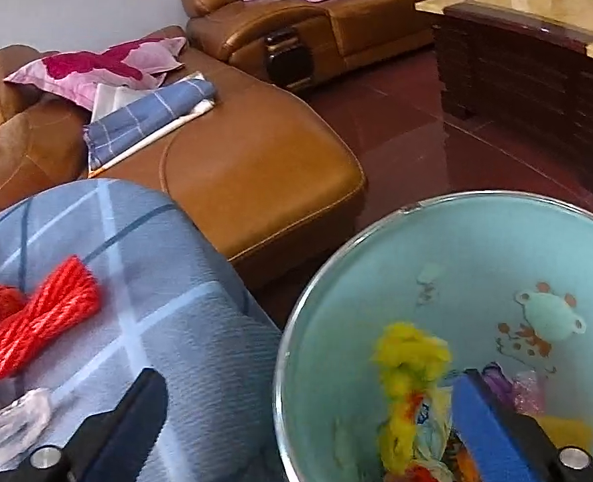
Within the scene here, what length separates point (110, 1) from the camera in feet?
6.45

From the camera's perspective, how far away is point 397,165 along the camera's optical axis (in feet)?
4.35

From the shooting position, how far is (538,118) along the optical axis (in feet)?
3.50

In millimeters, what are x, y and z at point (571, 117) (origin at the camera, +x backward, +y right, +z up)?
(-937, 762, 358)

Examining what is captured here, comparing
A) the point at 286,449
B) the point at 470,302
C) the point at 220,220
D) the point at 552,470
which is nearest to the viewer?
the point at 552,470

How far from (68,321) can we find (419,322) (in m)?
0.25

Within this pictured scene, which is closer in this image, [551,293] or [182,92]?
[551,293]

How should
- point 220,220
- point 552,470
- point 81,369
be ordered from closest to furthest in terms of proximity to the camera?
point 552,470 → point 81,369 → point 220,220

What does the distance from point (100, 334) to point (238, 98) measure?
2.976ft

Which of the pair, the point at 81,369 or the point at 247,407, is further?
the point at 81,369

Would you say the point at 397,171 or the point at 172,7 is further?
the point at 172,7

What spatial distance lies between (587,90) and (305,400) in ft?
3.59

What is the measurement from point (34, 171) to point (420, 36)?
1.82 meters

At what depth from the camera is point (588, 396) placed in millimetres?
234

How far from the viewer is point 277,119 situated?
2.937 ft

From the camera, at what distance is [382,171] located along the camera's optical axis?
132.7cm

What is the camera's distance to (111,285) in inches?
10.20

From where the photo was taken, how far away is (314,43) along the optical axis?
5.509 ft

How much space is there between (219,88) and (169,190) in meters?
0.46

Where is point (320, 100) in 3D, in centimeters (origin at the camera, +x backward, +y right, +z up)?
(-181.8, 10.7, 64.4)

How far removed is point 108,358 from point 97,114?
1.18 m

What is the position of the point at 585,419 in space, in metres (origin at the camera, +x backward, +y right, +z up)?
(-0.232, 0.216, -0.131)

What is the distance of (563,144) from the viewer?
3.349 ft
